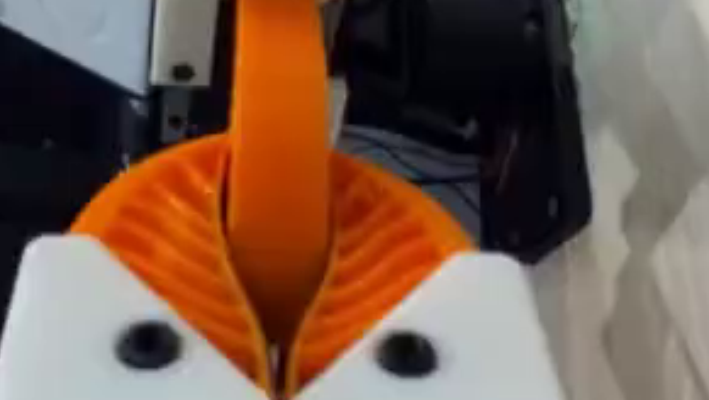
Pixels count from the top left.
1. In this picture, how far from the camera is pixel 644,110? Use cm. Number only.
36.7
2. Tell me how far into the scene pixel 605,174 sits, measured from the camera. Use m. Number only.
0.391
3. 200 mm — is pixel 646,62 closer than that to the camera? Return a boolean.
false
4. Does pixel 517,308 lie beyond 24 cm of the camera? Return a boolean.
false
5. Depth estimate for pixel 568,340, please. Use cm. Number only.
41.1
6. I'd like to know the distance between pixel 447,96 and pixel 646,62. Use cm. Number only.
9.7
